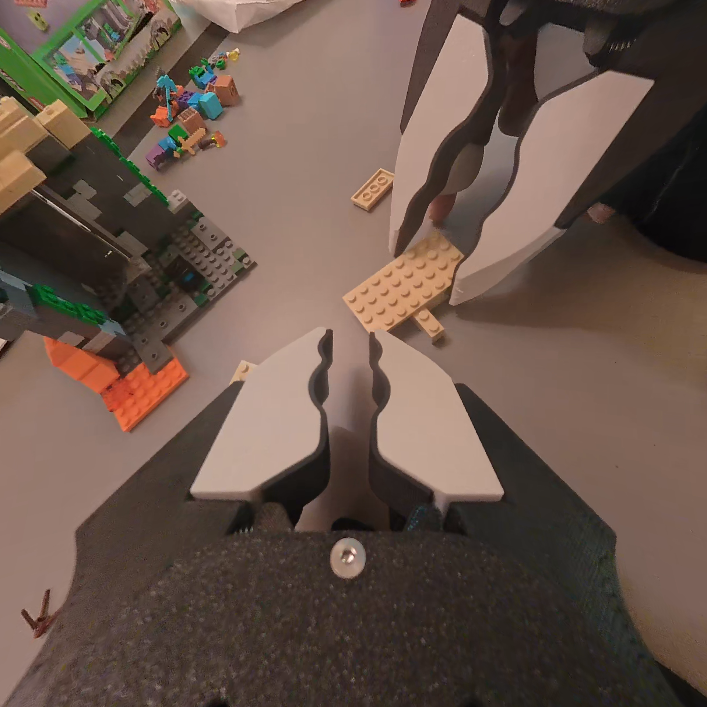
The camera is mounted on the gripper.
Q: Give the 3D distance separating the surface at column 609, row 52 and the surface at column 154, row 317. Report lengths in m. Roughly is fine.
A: About 0.25 metres.
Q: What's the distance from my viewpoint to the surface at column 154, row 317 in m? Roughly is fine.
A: It's roughly 0.20 metres from the lens.
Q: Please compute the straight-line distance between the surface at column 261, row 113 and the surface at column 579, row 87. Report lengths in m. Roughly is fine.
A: About 0.27 metres apart.
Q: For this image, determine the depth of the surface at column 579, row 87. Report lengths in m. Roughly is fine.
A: Roughly 0.09 metres.
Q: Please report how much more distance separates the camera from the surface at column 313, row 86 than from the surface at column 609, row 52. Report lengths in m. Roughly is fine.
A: Looks like 0.18 metres.
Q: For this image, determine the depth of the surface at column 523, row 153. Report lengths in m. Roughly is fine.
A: I'd estimate 0.11 metres.
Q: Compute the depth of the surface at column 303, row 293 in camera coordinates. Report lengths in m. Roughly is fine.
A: Depth: 0.19 metres.
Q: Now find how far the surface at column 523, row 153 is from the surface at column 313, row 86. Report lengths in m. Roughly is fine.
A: Estimated: 0.25 metres.
